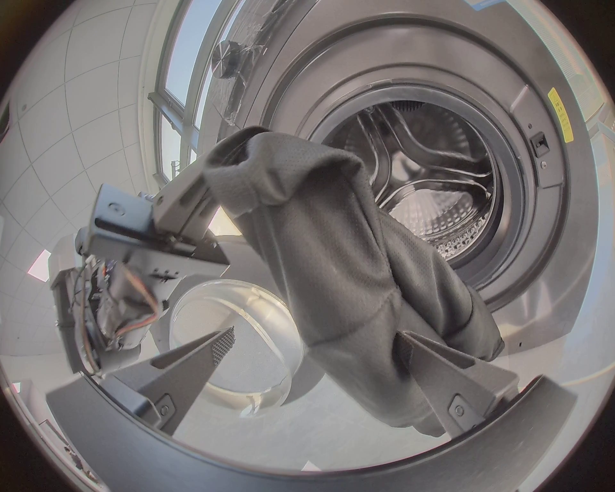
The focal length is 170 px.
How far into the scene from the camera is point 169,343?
26.7 cm

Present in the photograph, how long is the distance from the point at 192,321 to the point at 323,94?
42.4cm

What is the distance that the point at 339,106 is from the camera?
14.6cm

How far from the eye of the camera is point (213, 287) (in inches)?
11.33

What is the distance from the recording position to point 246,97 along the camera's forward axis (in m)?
0.173

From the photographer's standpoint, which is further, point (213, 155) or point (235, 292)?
point (235, 292)

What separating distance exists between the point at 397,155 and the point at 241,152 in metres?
0.431

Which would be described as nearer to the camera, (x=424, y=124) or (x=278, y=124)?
(x=278, y=124)

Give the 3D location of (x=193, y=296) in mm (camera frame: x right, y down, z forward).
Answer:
(-224, 100, 278)

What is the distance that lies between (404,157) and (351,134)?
16.3cm

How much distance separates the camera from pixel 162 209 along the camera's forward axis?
7.6cm

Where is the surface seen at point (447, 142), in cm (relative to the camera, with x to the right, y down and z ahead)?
(34.1, -25.1, 29.0)

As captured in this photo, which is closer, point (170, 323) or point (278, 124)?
point (278, 124)

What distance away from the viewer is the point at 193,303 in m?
0.274

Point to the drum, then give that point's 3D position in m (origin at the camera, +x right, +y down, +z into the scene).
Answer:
(436, 185), at (0.341, -0.160, 0.362)

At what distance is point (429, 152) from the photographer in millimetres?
321

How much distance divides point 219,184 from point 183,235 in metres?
0.057

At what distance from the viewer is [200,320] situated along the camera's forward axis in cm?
27.3
